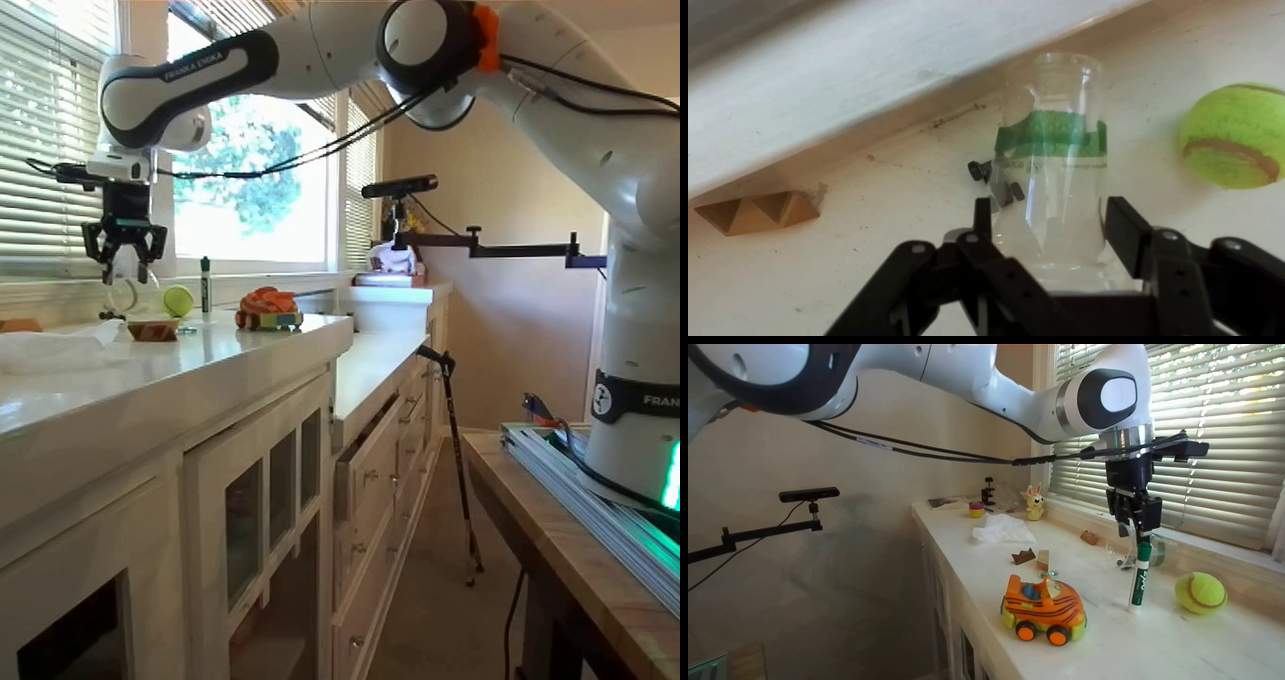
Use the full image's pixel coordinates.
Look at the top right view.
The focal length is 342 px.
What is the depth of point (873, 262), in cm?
23.9
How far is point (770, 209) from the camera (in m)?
0.215
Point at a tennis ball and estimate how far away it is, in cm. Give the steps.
Location: (1233, 137)
Edge pixels: (1231, 85), (1231, 188)
Size in pixels = 188 − 85 = 103 px
True size ≈ 5.9 cm
Distance = focal length × true size / size in pixels = 342 × 5.9 / 103 = 19.6 cm
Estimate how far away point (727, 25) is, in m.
0.149
